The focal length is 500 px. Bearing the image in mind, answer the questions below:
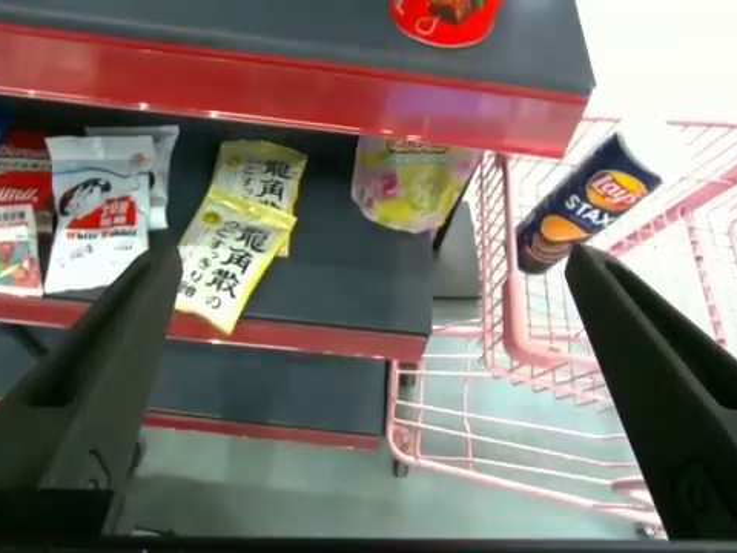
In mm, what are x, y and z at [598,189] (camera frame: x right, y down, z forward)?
(220, -84, 507)

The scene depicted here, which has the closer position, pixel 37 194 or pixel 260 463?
pixel 37 194

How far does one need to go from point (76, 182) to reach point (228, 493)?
683mm

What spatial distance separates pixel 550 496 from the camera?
103.2cm

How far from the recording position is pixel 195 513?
0.99 metres

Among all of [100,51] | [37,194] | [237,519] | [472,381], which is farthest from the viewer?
[472,381]

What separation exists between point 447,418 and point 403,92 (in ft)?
3.11

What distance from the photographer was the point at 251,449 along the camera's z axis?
3.453 feet

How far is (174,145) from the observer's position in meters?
0.76

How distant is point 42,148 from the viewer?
712mm

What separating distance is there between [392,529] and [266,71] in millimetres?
992

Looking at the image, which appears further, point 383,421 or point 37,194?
point 383,421

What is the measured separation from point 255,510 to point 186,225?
632 mm

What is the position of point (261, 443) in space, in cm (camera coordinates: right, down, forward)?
(-23.0, 35.6, 106.2)

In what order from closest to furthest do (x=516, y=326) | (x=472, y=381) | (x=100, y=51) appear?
1. (x=100, y=51)
2. (x=516, y=326)
3. (x=472, y=381)

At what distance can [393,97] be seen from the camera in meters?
0.31

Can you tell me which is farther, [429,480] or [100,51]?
[429,480]

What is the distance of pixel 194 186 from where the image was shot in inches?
28.73

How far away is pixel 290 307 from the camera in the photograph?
669 mm

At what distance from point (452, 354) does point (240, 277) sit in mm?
686

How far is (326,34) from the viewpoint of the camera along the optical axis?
0.30 metres

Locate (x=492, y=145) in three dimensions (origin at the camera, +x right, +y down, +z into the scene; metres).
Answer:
(0.078, -0.084, 0.330)

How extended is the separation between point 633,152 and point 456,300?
0.83 m
